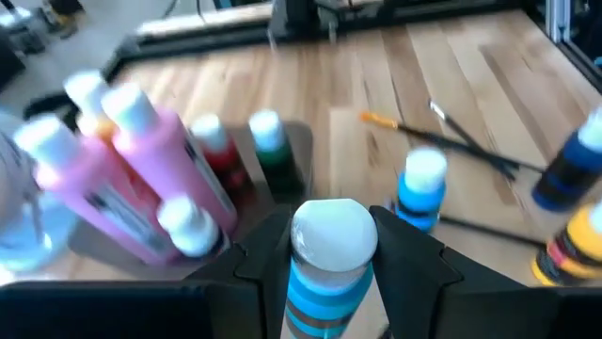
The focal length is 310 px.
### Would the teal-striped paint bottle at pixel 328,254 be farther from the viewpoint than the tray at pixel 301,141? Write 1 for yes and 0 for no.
0

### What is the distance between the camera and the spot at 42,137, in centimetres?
18.8 cm

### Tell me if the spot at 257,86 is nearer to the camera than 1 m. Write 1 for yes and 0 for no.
1

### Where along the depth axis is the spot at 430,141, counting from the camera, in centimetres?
34.2 cm

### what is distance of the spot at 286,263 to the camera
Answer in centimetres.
8.8 cm

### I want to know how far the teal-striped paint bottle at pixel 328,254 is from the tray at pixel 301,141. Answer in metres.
0.198 m

